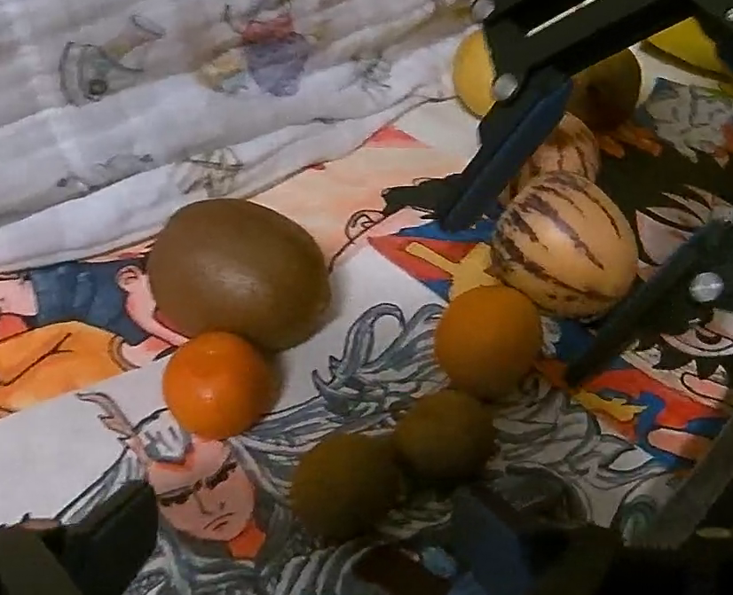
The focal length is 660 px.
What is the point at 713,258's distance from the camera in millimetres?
148

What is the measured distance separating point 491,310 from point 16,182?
18.9 cm

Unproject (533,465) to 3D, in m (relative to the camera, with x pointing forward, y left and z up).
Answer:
(0.189, -0.051, -0.050)

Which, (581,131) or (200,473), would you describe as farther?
(581,131)

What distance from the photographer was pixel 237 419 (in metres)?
0.193

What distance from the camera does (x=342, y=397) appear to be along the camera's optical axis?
0.705 ft

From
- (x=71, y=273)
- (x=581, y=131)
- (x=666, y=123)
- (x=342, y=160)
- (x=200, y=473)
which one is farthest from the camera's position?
(x=666, y=123)

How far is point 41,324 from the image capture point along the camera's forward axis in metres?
0.228

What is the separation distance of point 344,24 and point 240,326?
0.187 metres

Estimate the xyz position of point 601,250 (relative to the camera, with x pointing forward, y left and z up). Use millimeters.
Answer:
(212, -79, 16)

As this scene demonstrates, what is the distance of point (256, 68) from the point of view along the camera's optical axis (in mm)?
290

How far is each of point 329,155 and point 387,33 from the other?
0.261ft

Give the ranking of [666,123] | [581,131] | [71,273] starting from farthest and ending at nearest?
[666,123] → [581,131] → [71,273]

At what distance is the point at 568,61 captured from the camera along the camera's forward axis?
17.6 cm

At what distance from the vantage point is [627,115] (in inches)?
14.05

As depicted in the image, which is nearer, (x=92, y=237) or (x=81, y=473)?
(x=81, y=473)

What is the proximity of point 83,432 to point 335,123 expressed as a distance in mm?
207

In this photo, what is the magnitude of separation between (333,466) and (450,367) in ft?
0.170

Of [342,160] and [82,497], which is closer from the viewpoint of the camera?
[82,497]

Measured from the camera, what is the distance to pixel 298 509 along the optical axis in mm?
167

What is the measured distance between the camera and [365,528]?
0.559 ft

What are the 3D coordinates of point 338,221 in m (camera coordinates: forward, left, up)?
(0.296, 0.012, 0.035)

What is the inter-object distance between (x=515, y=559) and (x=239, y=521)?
9.2 cm
